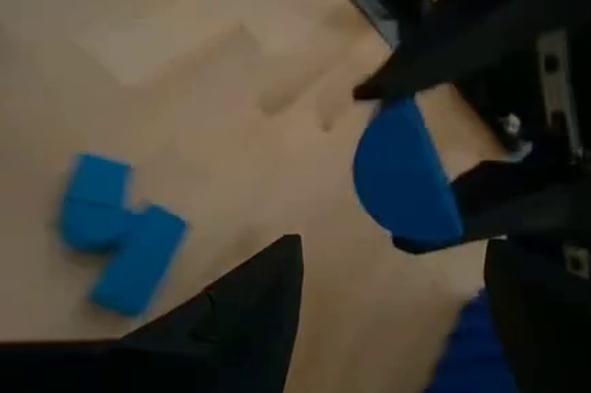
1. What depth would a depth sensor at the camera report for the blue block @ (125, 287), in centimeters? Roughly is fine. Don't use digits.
twenty-five centimetres
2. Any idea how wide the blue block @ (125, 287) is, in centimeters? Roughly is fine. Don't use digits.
three centimetres
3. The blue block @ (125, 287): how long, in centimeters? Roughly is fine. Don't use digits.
six centimetres
